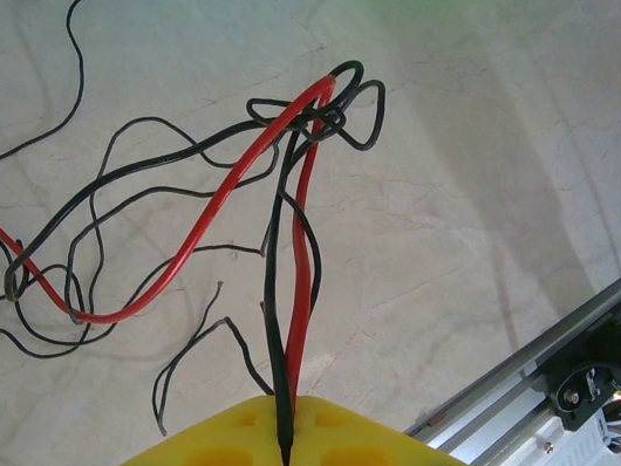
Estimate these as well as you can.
Input: Work out whether point [95, 171] or the worktop @ [477, 201] is the more distant one.
Output: The worktop @ [477, 201] is more distant.
Input: For my depth test, please say which of point [308, 49] and point [477, 459] is the farther object.
Output: Point [477, 459] is further.
Input: Which is at less depth: point [295, 411] or point [161, 171]?
Output: That's point [295, 411].
Input: How far off is point [179, 281] from whoever took this picture?
Output: It's roughly 255 mm from the lens.
